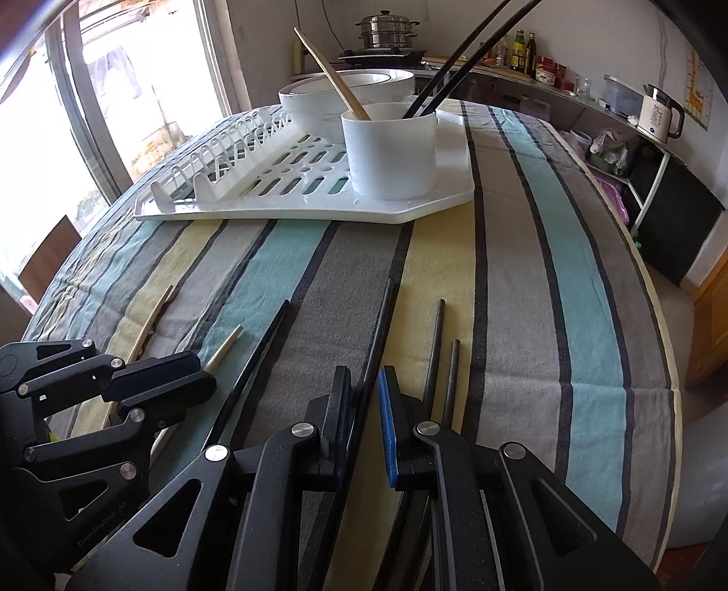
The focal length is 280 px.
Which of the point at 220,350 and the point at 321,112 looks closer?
the point at 220,350

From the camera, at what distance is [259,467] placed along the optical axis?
0.202ft

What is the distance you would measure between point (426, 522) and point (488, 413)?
0.057 meters

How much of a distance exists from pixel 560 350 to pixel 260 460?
15.1 cm

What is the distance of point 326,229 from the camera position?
19.5 centimetres

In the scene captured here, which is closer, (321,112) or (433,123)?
(433,123)

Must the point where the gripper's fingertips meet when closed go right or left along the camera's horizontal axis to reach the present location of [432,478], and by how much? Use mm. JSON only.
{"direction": "right", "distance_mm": 18}

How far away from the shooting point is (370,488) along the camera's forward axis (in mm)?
100

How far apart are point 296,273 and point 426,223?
97 mm

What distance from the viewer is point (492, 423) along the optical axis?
110mm

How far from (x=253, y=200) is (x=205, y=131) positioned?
483mm

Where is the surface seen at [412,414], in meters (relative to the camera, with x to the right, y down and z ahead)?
(0.017, 0.037, 0.088)

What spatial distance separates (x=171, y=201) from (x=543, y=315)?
0.354 metres

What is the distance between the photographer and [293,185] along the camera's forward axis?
0.761 ft

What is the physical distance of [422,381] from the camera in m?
0.126

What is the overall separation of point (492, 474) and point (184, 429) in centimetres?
14.4

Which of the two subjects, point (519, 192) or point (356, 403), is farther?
point (519, 192)

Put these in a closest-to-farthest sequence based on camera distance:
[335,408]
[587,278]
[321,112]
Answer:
[335,408]
[587,278]
[321,112]

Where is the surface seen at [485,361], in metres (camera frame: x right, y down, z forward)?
(0.062, 0.028, 0.128)

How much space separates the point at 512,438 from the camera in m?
0.104

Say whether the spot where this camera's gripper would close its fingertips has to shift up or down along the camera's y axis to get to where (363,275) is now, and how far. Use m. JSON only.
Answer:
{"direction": "up", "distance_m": 0.054}

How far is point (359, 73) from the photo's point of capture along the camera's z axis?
27.2 cm

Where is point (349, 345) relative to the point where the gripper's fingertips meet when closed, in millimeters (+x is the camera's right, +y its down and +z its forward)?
(-7, -16, 12)

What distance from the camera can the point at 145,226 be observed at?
247 millimetres

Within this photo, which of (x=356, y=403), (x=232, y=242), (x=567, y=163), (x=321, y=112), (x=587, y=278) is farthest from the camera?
(x=567, y=163)

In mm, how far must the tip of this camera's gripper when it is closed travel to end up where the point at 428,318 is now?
48

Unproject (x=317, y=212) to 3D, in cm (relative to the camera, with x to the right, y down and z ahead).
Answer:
(-3.1, -6.4, 18.5)
